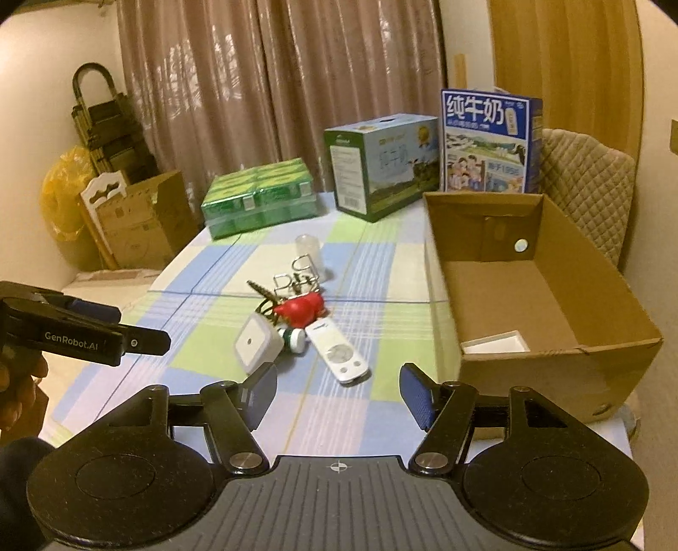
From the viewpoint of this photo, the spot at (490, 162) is 0.615 metres away.
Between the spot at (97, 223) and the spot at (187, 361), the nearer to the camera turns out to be the spot at (187, 361).
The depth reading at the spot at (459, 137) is 0.643 metres.
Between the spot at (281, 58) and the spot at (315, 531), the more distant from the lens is the spot at (281, 58).
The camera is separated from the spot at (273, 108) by 1.435 metres.
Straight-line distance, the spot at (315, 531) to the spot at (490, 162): 0.749 metres.
